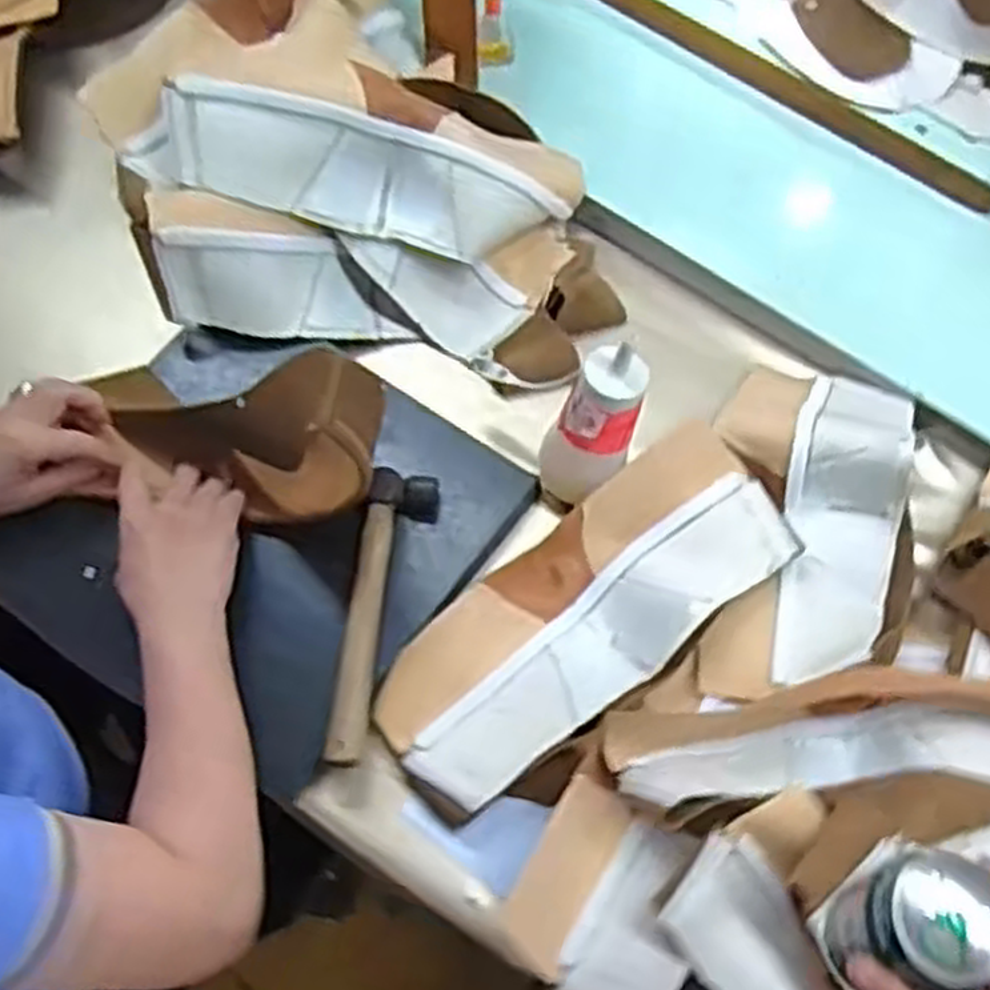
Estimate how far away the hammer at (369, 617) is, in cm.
72.7
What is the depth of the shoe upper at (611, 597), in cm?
75.4
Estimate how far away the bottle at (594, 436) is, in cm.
74.8
